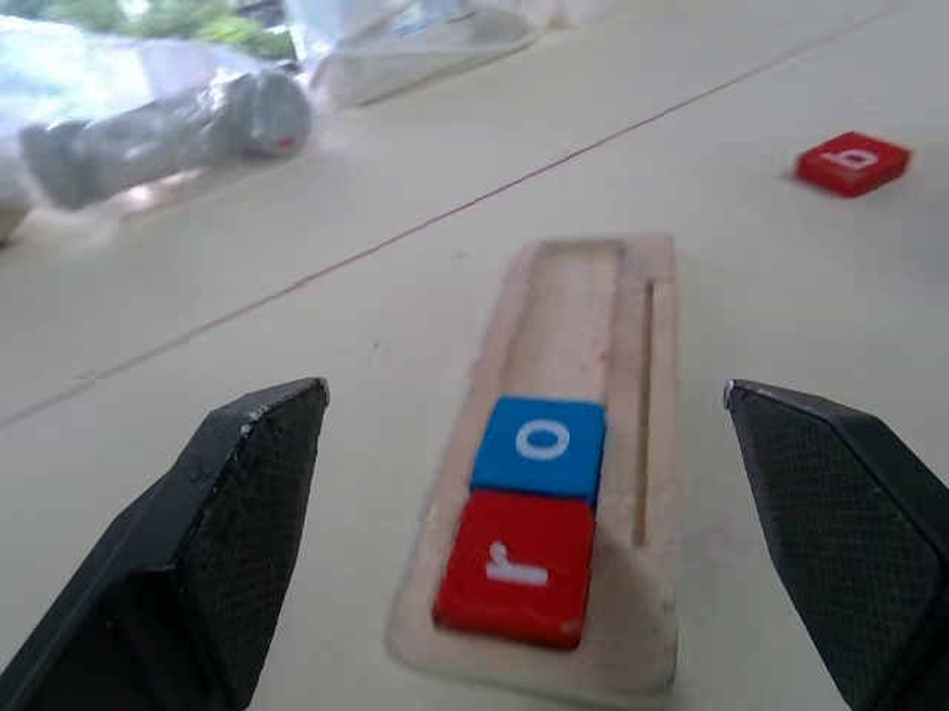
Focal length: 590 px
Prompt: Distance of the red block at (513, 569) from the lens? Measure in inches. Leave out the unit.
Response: 5.2

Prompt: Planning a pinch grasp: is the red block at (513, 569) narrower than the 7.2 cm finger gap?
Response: yes

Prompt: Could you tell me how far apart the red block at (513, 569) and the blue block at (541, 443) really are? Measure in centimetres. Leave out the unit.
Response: 3.8

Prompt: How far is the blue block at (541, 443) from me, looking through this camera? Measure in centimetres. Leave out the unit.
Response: 16.0

